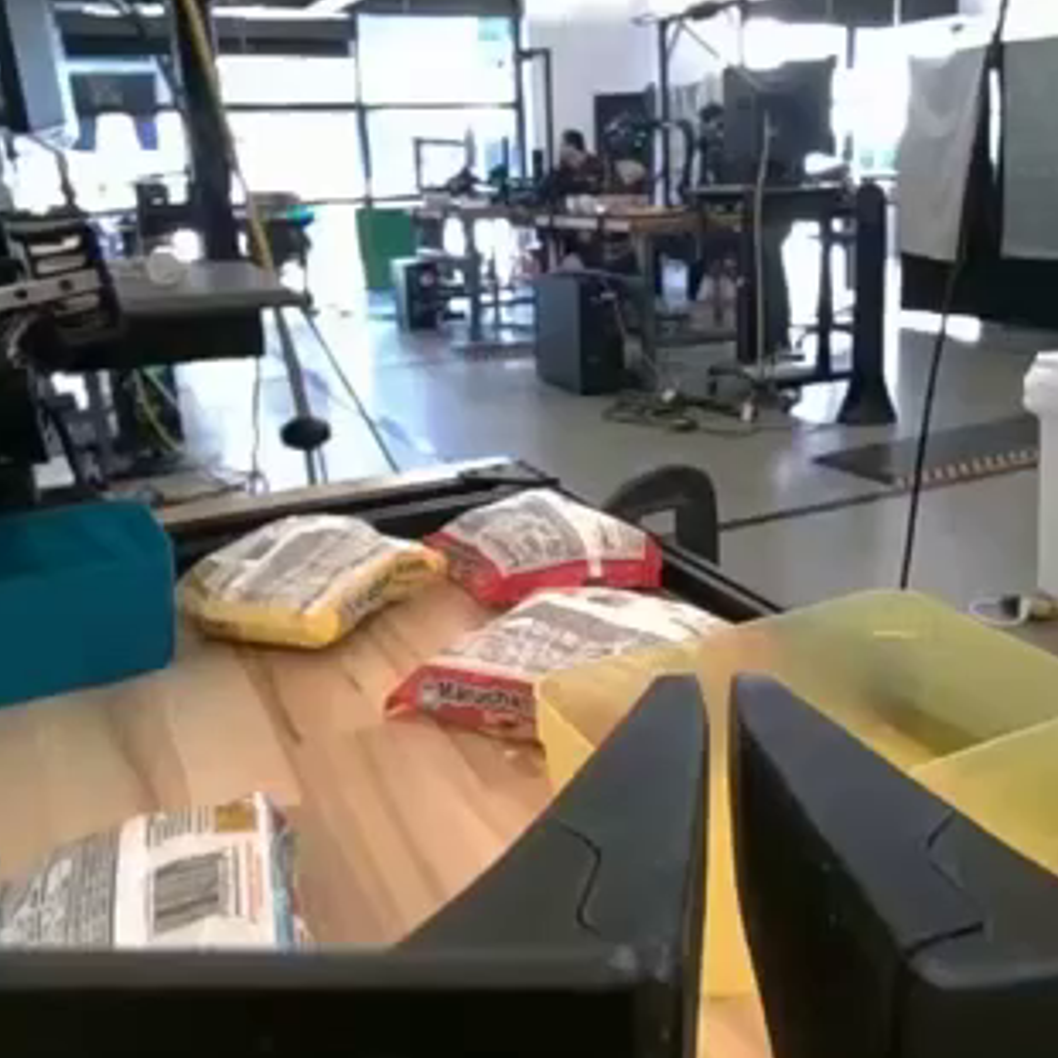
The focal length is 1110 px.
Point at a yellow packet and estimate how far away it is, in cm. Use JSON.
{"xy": [312, 571], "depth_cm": 62.6}
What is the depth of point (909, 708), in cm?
45.0
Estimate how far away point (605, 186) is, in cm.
535.6
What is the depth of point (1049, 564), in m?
2.791
